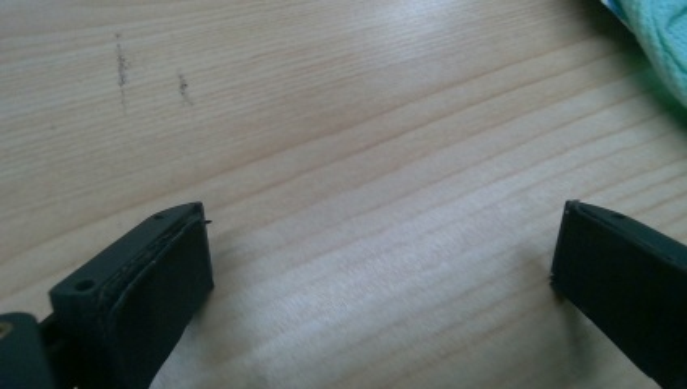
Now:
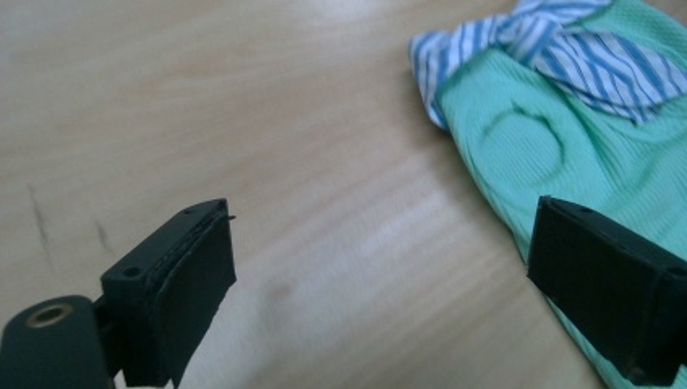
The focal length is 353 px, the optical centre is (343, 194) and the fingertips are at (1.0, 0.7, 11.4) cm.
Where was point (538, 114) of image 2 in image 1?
out of view
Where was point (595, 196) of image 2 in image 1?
out of view
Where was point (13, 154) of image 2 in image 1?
[106, 3]
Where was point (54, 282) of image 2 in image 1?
[124, 124]
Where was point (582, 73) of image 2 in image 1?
out of view
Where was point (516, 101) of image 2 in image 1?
out of view
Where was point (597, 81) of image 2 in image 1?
out of view
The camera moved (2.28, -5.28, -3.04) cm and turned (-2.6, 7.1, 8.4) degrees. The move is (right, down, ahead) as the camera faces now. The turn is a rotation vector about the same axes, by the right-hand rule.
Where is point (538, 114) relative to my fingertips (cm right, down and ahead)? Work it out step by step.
In image 1: out of view, so can't triangulate
Depth ≈ 17.7 cm
Right of the camera ≈ 9.9 cm
Down from the camera ≈ -4.1 cm
Offset = (right, down, depth) - fingertips = (9.9, -4.1, 17.7) - (1.0, 0.7, 11.4) = (8.9, -4.8, 6.3) cm
Would closing now pinch that exact spot? no
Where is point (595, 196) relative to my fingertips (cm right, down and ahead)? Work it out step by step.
In image 1: out of view, so can't triangulate
Depth ≈ 16.2 cm
Right of the camera = (x - centre x) * depth / focal length = (595 - 343) * 16.2 / 353 = 11.6 cm
Down from the camera = (y - centre y) * depth / focal length = (196 - 194) * 16.2 / 353 = 0.1 cm
Offset = (right, down, depth) - fingertips = (11.6, 0.1, 16.2) - (1.0, 0.7, 11.4) = (10.6, -0.6, 4.8) cm
Would closing now pinch that exact spot? no
